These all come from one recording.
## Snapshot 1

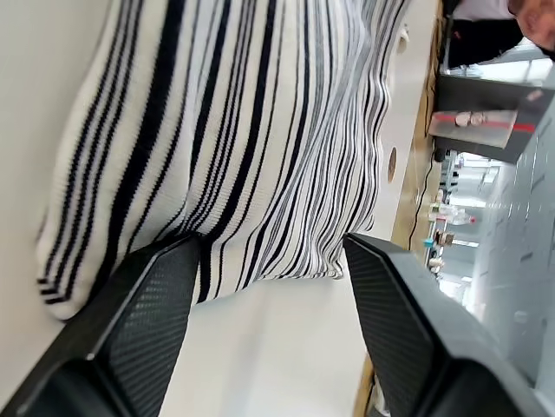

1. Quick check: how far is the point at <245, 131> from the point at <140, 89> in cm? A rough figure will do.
3 cm.
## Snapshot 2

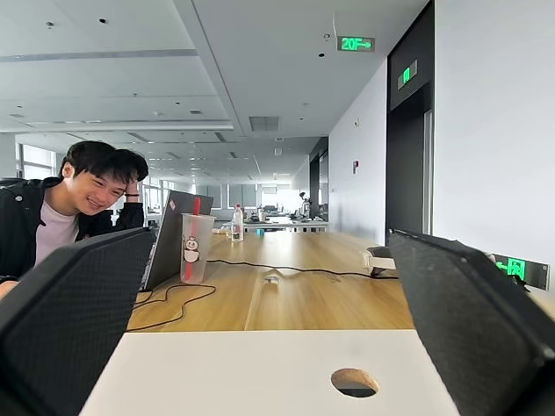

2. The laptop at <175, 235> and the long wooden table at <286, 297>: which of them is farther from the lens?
The laptop.
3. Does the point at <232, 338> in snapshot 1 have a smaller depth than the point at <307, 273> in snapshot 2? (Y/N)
Y.
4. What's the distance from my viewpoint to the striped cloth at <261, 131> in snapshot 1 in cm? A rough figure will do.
8 cm.
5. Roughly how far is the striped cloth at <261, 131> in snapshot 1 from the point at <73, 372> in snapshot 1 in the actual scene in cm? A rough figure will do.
8 cm.
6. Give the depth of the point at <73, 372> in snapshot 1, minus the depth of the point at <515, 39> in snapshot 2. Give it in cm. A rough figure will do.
-122 cm.
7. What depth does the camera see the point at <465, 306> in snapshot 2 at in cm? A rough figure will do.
6 cm.
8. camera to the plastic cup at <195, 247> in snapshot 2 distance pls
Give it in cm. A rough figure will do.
63 cm.
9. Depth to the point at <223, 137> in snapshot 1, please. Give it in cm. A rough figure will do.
8 cm.
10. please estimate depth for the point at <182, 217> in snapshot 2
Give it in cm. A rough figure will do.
63 cm.
